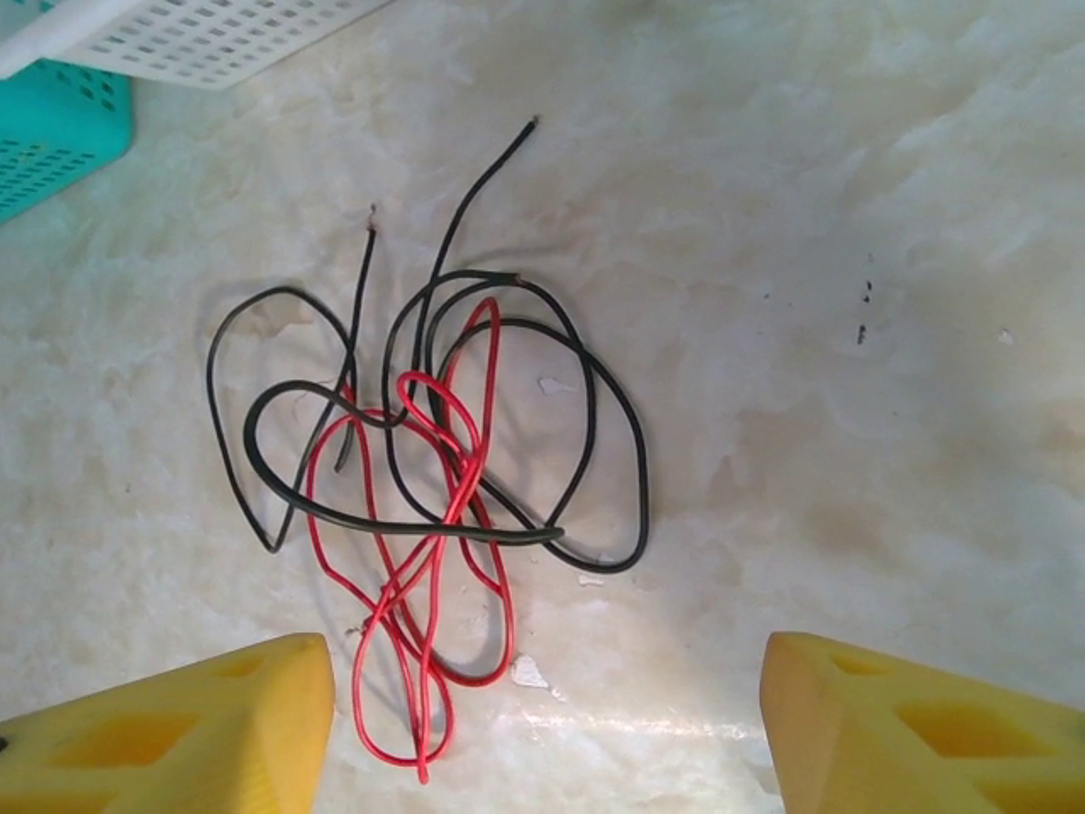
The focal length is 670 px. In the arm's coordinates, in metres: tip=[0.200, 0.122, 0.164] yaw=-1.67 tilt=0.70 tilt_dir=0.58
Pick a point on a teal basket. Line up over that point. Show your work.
Teal basket: pixel (65, 114)
Going straight down, the gripper lands at: (754, 546)
Offset right in the image ≈ -0.344 m
Offset up in the image ≈ 0.218 m
Image right, in the arm's axes = (cos(yaw), sin(yaw)) = (cos(-1.67), sin(-1.67)) = (-0.099, -0.995)
Image up, in the arm's axes = (-sin(yaw), cos(yaw)) = (0.995, -0.099)
Move = offset right * image right + offset up * image up = -0.344 * (-0.099, -0.995) + 0.218 * (0.995, -0.099) = (0.251, 0.321) m
Goal = tip + move = (0.200, 0.122) + (0.251, 0.321) = (0.451, 0.443) m
Length of the move = sqrt(0.251^2 + 0.321^2) = 0.407 m
Already lined up (within 0.02 m)? 0.407 >= 0.02, so no
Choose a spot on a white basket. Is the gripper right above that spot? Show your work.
White basket: pixel (200, 43)
Going straight down, the gripper lands at: (754, 546)
Offset right in the image ≈ -0.229 m
Offset up in the image ≈ 0.220 m
Image right, in the arm's axes = (cos(yaw), sin(yaw)) = (cos(-1.67), sin(-1.67)) = (-0.099, -0.995)
Image up, in the arm's axes = (-sin(yaw), cos(yaw)) = (0.995, -0.099)
Move = offset right * image right + offset up * image up = -0.229 * (-0.099, -0.995) + 0.220 * (0.995, -0.099) = (0.242, 0.206) m
Goal = tip + move = (0.200, 0.122) + (0.242, 0.206) = (0.442, 0.328) m
Length of the move = sqrt(0.242^2 + 0.206^2) = 0.318 m
Lined up (within 0.02 m)? 0.318 >= 0.02, so no
